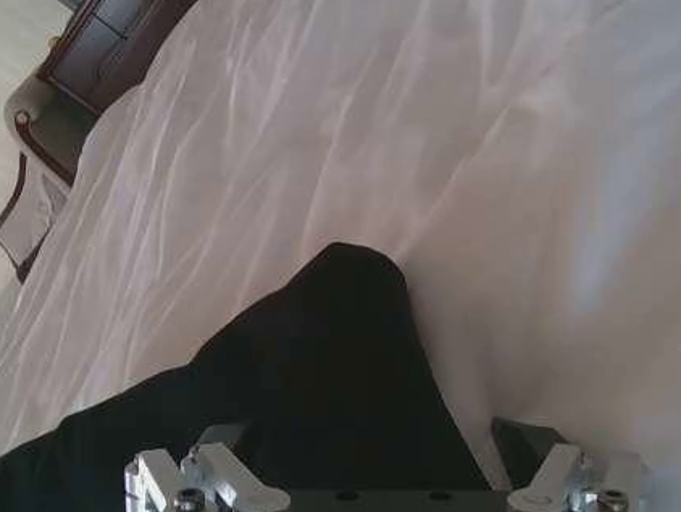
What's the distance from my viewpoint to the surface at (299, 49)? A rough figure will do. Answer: 56 centimeters
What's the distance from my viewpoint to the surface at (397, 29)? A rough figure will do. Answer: 44 centimeters
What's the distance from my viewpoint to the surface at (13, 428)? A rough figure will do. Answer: 64 centimeters
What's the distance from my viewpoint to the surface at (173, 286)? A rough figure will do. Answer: 46 centimeters
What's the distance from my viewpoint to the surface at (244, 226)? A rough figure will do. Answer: 43 centimeters
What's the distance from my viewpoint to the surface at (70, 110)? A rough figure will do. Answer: 320 centimeters
